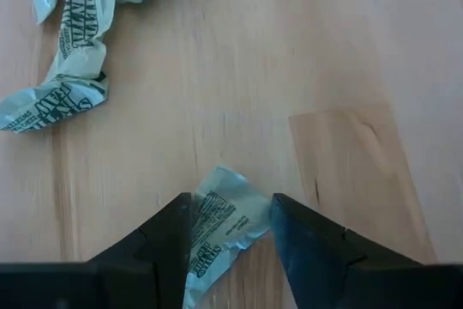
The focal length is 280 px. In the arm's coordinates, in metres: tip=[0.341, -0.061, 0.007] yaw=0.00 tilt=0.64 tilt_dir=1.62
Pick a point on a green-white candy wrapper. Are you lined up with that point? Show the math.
Green-white candy wrapper: at (223, 225)
Spot straight below the gripper: (234, 205)
Gap right in the image ≈ -0.004 m
Gap up in the image ≈ -0.007 m
Image right, in the arm's axes = (cos(yaw), sin(yaw)) = (cos(0.00), sin(0.00)) = (1.000, 0.000)
Image up, in the arm's axes = (-sin(yaw), cos(yaw)) = (0.000, 1.000)
Move = gap right × image right + gap up × image up = -0.004 × (1.000, 0.000) + (-0.007) × (0.000, 1.000) = (-0.004, -0.007) m
Goal = tip + move = (0.341, -0.061) + (-0.004, -0.007) = (0.337, -0.068) m
Length of the move = √((-0.004)² + (-0.007)²) = 0.008 m
Lined up (within 0.02 m)? 0.008 < 0.02, so yes
